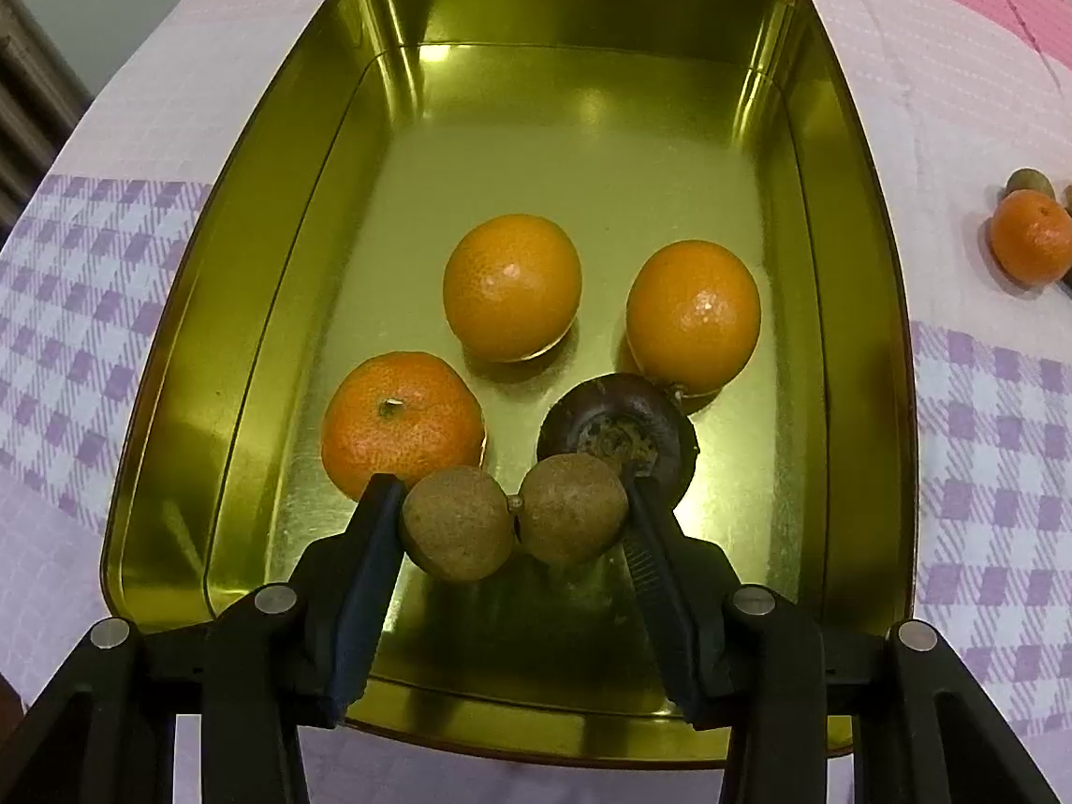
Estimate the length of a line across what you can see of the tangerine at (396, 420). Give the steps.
Physical size ≈ 3.8 cm
Edges: (321, 445), (473, 395)
Size in pixels = √((473 − 321)² + (445 − 395)²) = 160 px
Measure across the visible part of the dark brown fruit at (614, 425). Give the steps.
Physical size ≈ 3.7 cm
Edges: (554, 404), (697, 455)
Size in pixels = √((697 − 554)² + (455 − 404)²) = 152 px
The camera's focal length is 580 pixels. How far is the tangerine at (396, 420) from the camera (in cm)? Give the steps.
Distance from the camera = focal length × physical size / size in pixels = 580 × 3.8 / 160 = 13.8 cm
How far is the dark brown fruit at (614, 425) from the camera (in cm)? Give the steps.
Distance from the camera = focal length × physical size / size in pixels = 580 × 3.7 / 152 = 14.1 cm
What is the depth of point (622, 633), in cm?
13.1
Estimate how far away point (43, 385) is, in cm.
17.5
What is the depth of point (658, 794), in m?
0.112
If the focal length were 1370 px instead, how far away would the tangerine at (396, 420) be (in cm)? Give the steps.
Distance from the camera = focal length × physical size / size in pixels = 1370 × 3.8 / 160 = 32.5 cm
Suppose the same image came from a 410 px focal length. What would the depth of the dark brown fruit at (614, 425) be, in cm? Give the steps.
Distance from the camera = focal length × physical size / size in pixels = 410 × 3.7 / 152 = 10.0 cm
